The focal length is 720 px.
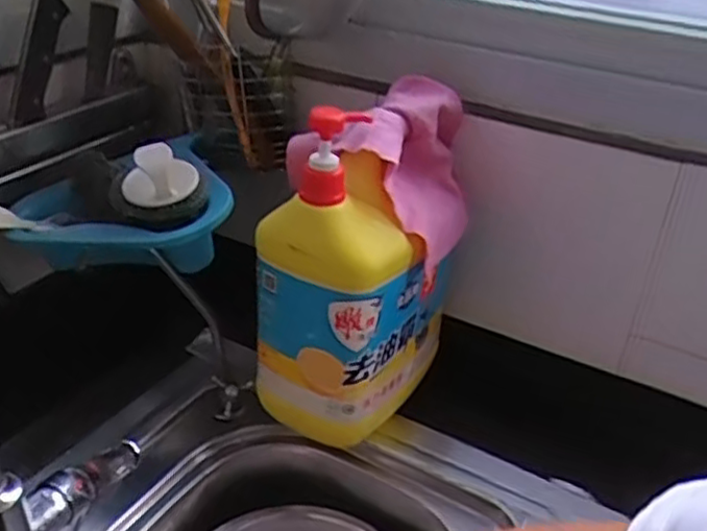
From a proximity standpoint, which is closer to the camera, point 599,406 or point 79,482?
point 79,482

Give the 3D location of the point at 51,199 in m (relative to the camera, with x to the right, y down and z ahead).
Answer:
(-0.292, -0.064, 0.691)

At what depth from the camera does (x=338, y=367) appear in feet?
2.059

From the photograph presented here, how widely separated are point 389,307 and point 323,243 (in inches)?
3.77

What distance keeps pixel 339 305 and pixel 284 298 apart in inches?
2.23

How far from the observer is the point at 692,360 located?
0.674 meters

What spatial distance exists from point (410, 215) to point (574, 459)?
338mm

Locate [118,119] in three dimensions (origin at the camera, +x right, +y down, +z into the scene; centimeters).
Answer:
(-25.9, -16.1, 78.7)

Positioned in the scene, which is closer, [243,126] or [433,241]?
[433,241]

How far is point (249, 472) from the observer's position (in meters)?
0.753

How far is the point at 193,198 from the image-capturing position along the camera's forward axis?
636 mm

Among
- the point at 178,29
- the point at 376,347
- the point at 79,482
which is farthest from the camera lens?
the point at 178,29

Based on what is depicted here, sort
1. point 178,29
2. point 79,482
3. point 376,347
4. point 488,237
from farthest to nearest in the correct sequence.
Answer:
point 488,237
point 178,29
point 376,347
point 79,482

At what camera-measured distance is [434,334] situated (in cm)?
78.7

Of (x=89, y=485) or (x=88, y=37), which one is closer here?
(x=89, y=485)

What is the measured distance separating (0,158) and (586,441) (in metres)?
0.648

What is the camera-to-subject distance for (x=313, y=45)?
2.412 feet

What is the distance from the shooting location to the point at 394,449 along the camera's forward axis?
718mm

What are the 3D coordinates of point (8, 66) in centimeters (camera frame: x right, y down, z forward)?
(-32.4, -18.7, 67.1)

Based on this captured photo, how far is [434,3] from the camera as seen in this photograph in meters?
0.643

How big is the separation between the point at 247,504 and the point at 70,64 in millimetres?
500

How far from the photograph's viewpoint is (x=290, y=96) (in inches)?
29.19

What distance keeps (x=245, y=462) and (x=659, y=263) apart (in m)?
0.464
